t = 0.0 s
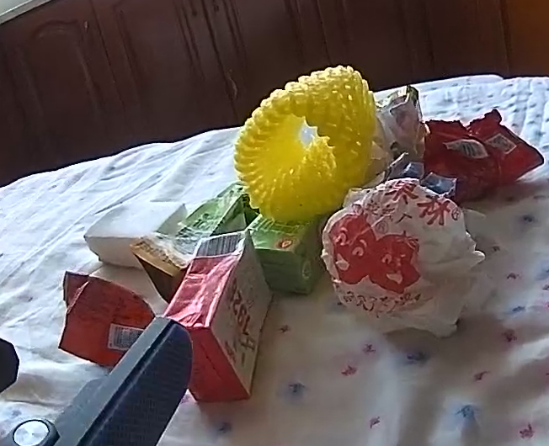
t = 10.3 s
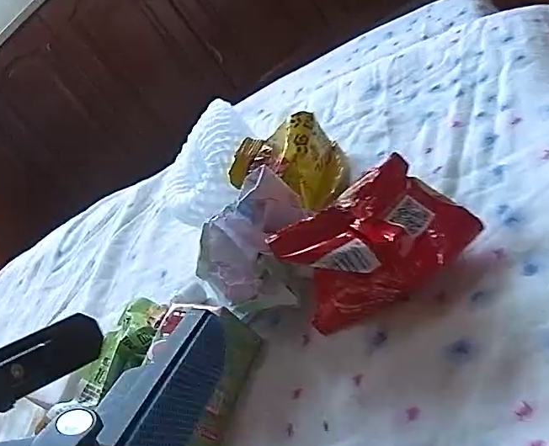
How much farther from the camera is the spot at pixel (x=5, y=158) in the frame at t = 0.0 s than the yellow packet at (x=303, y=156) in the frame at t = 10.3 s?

114.6 centimetres

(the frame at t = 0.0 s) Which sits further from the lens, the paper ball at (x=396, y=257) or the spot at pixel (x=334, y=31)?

the spot at pixel (x=334, y=31)

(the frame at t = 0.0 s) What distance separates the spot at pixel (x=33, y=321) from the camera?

36.7 centimetres

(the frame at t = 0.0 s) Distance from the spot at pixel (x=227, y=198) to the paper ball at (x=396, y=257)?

19.3 centimetres

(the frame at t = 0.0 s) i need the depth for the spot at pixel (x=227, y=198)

38.5 centimetres

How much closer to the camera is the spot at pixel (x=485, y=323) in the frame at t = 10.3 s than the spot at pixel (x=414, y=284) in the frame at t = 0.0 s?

3.2 centimetres

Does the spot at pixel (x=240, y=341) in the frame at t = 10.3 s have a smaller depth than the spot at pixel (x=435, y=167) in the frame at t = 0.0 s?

yes

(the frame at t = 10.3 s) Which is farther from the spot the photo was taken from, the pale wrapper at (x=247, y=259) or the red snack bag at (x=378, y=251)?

the pale wrapper

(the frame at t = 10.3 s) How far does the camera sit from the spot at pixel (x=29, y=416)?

37.3 centimetres

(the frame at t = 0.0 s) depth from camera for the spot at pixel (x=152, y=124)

165.9 centimetres

